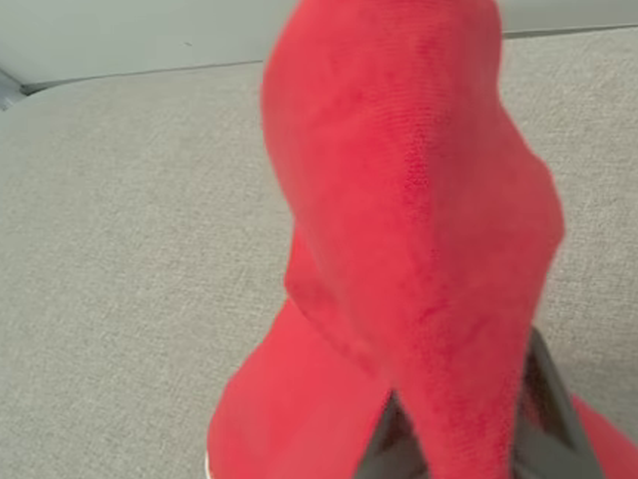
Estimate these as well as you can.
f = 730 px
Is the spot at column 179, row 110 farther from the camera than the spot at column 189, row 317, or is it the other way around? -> the spot at column 179, row 110
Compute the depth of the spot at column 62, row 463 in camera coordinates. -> 35.5 cm
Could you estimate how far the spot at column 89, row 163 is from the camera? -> 49.7 cm
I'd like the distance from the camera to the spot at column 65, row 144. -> 53.5 cm
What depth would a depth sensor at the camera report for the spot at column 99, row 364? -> 37.2 cm
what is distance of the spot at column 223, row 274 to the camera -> 34.7 cm
